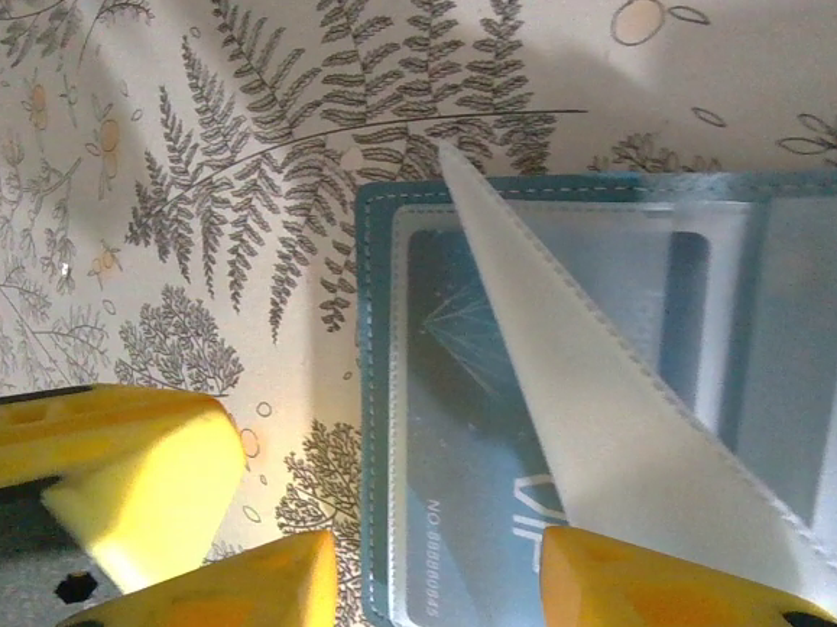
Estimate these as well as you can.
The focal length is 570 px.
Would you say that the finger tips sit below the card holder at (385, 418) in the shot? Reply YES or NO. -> YES
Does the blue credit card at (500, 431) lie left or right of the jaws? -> right
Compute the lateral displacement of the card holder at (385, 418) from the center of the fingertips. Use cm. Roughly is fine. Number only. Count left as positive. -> +1
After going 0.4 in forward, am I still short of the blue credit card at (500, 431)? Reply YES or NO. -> YES
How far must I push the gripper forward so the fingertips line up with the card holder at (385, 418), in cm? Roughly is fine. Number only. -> 4
